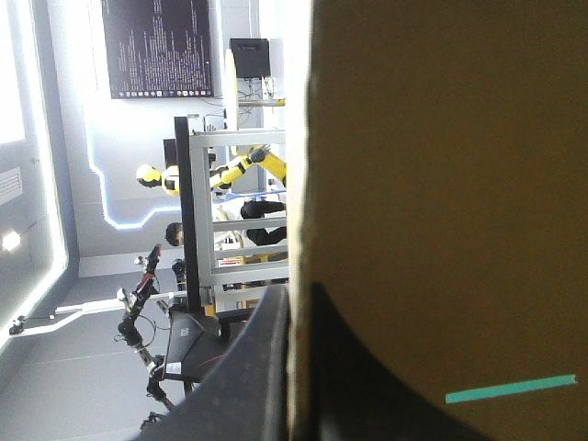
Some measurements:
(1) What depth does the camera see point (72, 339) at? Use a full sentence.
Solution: Point (72, 339) lies at roughly 3.973 m from the camera.
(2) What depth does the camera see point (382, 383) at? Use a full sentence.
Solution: Point (382, 383) lies at roughly 0.073 m from the camera.
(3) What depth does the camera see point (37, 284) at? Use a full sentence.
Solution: Point (37, 284) lies at roughly 4.394 m from the camera.
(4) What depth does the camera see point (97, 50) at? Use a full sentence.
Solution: Point (97, 50) lies at roughly 4.502 m from the camera.
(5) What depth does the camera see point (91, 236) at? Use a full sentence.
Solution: Point (91, 236) lies at roughly 4.962 m from the camera.
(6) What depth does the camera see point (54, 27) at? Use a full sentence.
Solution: Point (54, 27) lies at roughly 4.400 m from the camera.
